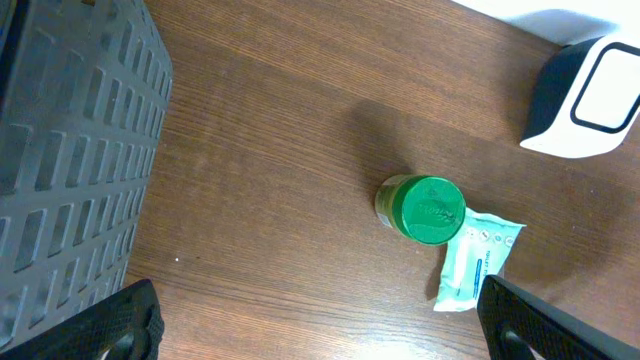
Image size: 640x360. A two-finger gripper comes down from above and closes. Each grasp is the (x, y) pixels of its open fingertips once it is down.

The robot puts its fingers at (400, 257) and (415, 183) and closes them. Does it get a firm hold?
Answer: No

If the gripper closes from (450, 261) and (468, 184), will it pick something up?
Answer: No

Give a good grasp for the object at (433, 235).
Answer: [[410, 248], [428, 167]]

